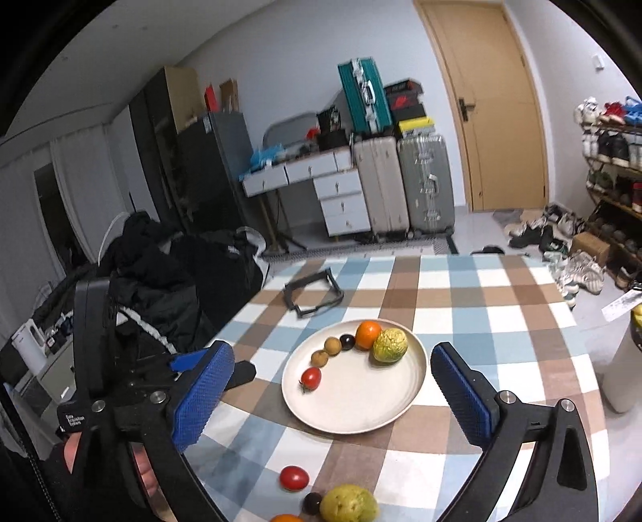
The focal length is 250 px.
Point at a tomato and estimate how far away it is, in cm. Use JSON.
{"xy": [293, 477], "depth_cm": 18.8}
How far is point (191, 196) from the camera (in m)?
2.082
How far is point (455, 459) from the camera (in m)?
0.182
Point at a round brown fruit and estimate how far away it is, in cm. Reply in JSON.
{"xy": [333, 345], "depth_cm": 36.0}
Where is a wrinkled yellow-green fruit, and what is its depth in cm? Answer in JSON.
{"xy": [391, 345], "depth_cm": 30.7}
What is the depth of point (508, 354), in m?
0.272
